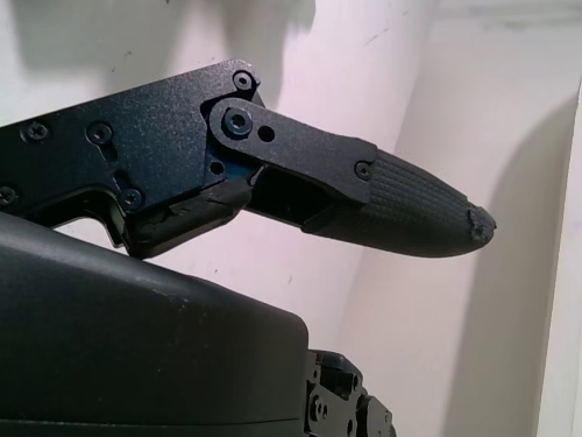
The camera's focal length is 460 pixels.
What is the direct line distance between the spot at [314, 322] and the spot at [19, 117] in m?
0.447 meters
Estimate the camera's range to the spot at [511, 27]. [m]
1.094 meters
Which sits closer to the camera, the spot at [495, 267] or the spot at [19, 117], in this frame?
the spot at [19, 117]
What's the depth of the spot at [396, 46] in this frame in m?
0.685 meters
Not the pixel distance, the real one: how far is the spot at [444, 359] from the spot at [495, 267] in m?
0.195 meters
So how far away from us is the spot at [417, 122] in this picture in m?
1.042 meters
Say which is nearer to the lens: the spot at [314, 322] or the spot at [444, 359].
the spot at [314, 322]
